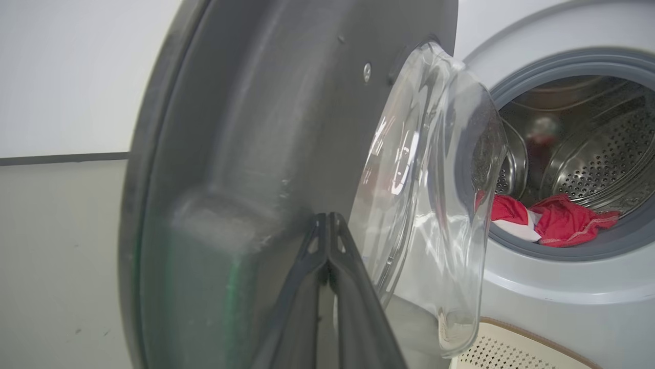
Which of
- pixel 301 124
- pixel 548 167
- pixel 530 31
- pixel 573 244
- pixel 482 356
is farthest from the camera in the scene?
pixel 548 167

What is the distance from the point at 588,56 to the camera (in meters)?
0.313

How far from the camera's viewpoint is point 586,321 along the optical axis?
42.8cm

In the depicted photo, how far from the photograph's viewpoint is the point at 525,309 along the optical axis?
0.485m

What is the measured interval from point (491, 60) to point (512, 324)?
52.0 cm

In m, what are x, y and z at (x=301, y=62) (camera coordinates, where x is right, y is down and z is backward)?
(-0.009, -0.046, -0.085)

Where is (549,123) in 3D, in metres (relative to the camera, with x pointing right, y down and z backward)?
(0.587, -0.195, -0.636)

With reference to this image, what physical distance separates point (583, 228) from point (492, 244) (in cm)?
15.3

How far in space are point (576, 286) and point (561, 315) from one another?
65mm

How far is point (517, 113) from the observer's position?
66.6 centimetres

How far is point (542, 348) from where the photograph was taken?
48.4 centimetres

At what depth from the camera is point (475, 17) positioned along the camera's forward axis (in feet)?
1.162

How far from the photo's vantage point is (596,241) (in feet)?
1.314

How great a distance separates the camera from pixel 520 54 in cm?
35.6

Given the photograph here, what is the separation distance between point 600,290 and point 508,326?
0.178 metres

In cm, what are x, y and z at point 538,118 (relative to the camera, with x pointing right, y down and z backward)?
(56.4, -21.3, -64.6)

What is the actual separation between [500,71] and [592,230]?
325mm

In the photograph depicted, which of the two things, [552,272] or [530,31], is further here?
[552,272]

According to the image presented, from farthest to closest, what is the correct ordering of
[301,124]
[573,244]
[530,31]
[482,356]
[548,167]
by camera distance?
[548,167]
[482,356]
[573,244]
[530,31]
[301,124]

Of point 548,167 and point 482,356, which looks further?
point 548,167

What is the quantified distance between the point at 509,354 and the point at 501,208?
0.324 m

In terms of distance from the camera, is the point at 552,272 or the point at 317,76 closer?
the point at 317,76

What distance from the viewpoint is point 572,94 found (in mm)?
579
